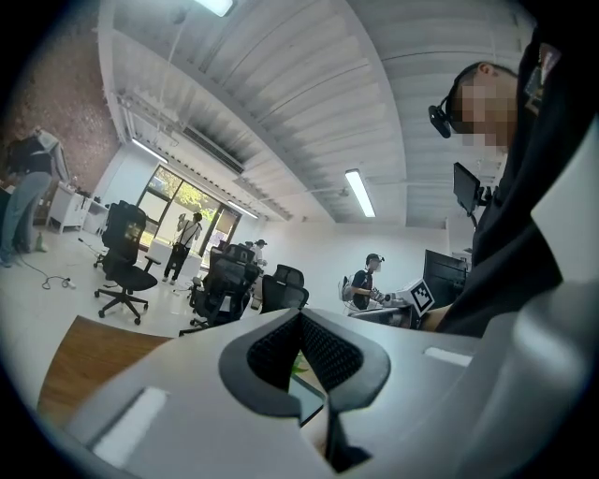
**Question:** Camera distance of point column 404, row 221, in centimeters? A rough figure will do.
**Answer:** It's about 255 centimeters away.

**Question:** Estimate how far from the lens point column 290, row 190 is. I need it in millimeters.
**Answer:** Roughly 3406 millimeters.

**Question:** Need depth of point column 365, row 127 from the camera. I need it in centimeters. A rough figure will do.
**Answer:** Close to 138 centimeters.

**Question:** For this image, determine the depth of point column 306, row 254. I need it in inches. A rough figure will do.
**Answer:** Estimated at 156 inches.

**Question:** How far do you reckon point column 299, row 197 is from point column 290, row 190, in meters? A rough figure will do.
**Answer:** approx 0.31 meters

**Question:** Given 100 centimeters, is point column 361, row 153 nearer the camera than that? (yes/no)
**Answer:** No.

